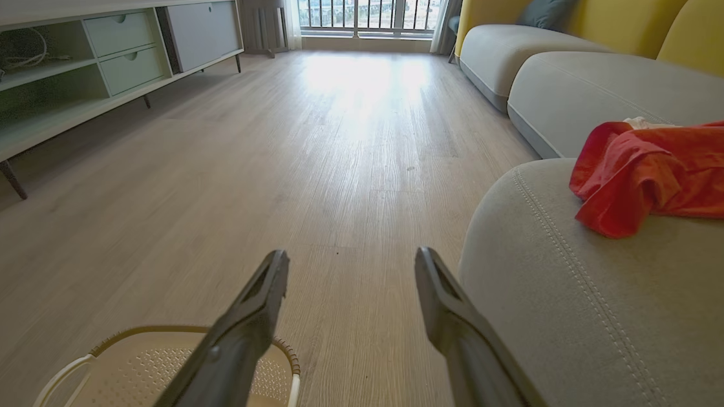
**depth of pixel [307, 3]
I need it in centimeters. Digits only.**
342.0

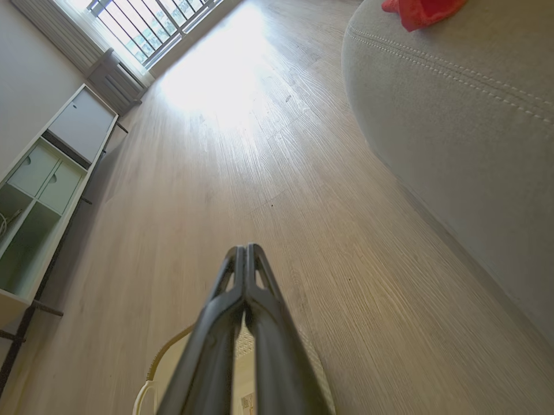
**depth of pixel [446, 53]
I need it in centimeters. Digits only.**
25.2

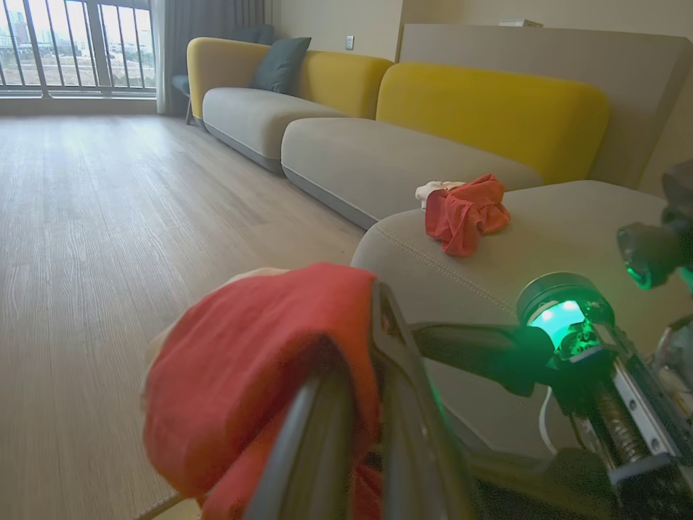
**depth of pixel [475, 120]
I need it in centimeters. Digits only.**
151.9

